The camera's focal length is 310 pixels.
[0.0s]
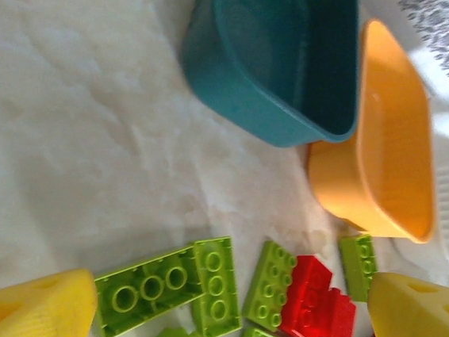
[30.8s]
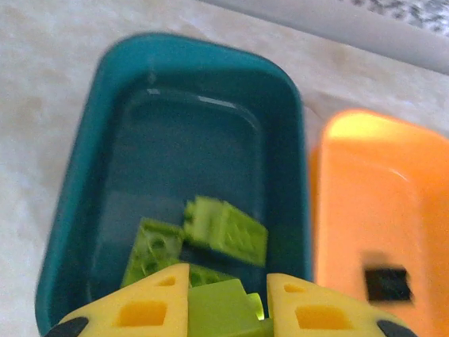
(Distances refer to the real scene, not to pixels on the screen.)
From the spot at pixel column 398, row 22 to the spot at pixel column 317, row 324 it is eighteen inches.
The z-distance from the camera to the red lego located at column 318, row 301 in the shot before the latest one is ten inches.
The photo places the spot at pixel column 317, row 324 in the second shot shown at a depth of three inches.
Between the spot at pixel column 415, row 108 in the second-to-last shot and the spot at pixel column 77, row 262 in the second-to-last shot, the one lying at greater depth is the spot at pixel column 415, row 108 in the second-to-last shot.
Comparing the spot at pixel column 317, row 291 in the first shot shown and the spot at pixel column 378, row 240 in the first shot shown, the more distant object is the spot at pixel column 378, row 240 in the first shot shown.
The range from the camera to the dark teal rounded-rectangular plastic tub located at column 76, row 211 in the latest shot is eight inches.
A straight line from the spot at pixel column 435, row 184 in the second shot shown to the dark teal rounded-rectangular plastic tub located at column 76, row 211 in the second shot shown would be thirteen inches long.
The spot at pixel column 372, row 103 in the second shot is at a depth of fifteen inches.
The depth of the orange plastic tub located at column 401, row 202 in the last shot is thirteen inches.
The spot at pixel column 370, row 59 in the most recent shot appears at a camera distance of sixteen inches.
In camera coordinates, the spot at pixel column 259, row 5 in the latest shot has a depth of sixteen inches.
